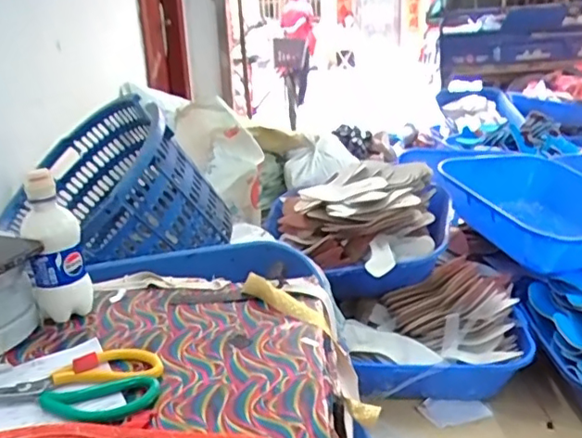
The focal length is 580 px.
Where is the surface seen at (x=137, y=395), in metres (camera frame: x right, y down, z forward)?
(-0.139, 0.160, 0.530)

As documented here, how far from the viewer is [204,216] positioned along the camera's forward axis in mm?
1238

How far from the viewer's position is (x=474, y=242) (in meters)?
2.11

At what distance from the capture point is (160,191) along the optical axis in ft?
3.74

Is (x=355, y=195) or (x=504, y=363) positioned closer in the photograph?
(x=504, y=363)

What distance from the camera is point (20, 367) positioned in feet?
1.91

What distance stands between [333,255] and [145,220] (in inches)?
30.00

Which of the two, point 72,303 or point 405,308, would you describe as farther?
point 405,308

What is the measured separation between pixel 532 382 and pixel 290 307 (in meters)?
1.23

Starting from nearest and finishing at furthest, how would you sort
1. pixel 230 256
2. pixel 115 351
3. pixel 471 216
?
1. pixel 115 351
2. pixel 230 256
3. pixel 471 216

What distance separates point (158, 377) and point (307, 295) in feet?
0.73

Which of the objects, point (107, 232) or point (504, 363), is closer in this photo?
point (107, 232)

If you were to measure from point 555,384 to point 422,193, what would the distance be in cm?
68.1

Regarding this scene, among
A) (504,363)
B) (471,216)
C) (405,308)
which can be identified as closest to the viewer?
(504,363)

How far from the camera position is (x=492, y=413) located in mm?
1579

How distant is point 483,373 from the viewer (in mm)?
1534

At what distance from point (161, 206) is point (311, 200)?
2.670ft

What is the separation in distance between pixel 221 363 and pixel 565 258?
149.9 centimetres

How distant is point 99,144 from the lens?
1651 mm

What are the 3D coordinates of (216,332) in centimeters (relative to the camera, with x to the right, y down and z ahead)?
(-8.3, 12.6, 64.7)

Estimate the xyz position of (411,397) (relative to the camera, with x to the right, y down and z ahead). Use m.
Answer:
(0.335, 0.493, 1.614)

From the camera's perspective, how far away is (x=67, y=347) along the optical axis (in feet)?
2.01

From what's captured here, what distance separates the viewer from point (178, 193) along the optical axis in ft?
3.90
